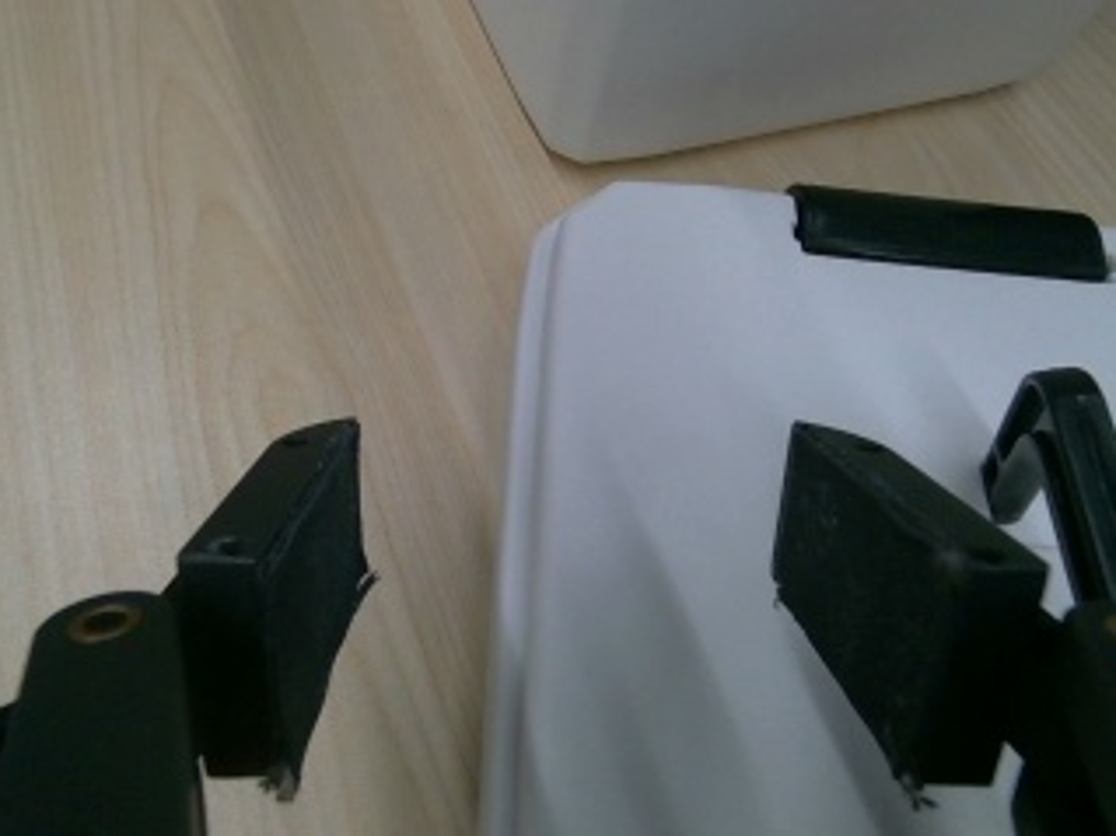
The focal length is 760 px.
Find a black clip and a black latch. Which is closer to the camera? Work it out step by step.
Black clip: pixel (1058, 452), depth ≈ 8.8 cm
Black latch: pixel (946, 236), depth ≈ 16.0 cm
Depths: 8.8 < 16.0
Closer to the camera: black clip
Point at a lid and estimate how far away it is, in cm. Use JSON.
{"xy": [736, 400], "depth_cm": 14.2}
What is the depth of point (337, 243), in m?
0.186
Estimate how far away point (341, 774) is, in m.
0.137
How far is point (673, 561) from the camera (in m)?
0.129
